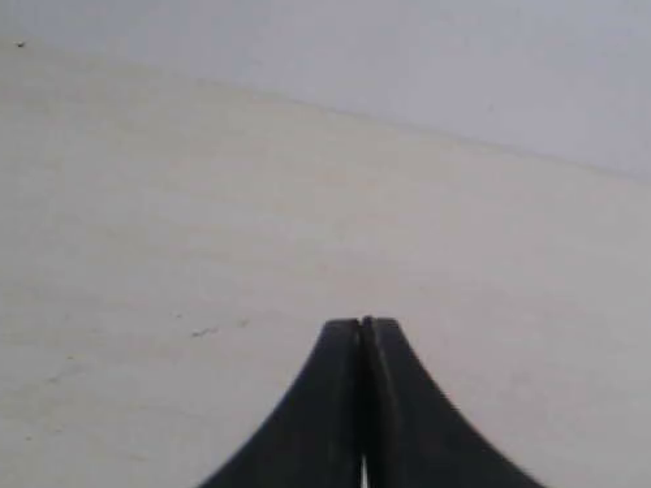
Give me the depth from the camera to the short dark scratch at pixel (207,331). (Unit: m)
Approx. 0.382 metres.
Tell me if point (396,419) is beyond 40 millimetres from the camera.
Yes.
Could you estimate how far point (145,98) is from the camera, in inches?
Approx. 23.7 inches.
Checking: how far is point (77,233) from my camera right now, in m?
Approx. 0.425 metres.
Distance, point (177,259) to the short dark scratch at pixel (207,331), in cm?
Approx. 6.6 centimetres.
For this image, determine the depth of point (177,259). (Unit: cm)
Approx. 42.6 centimetres.
